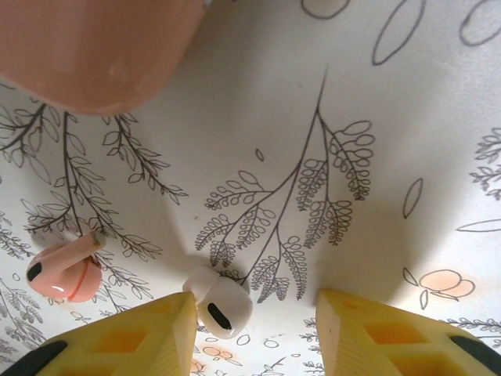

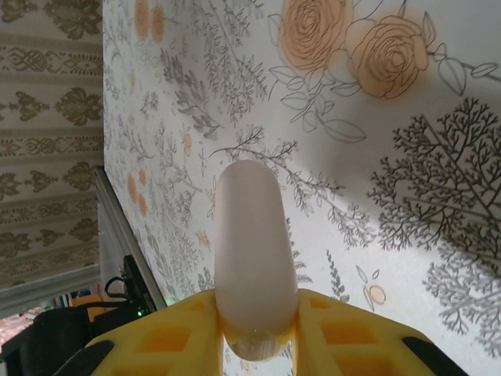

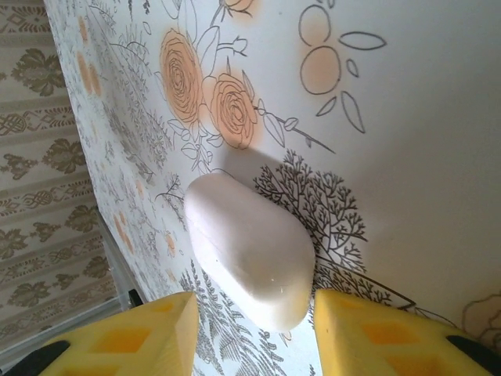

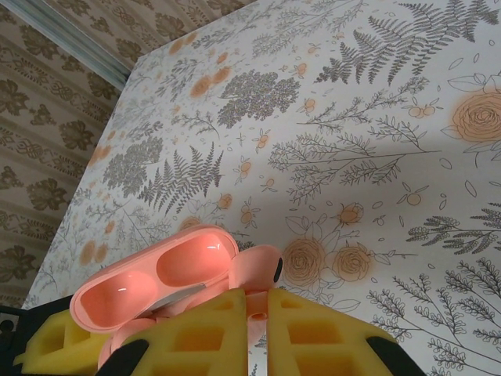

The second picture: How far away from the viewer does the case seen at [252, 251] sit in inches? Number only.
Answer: 3.1
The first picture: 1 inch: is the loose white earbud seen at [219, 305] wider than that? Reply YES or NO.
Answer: NO.
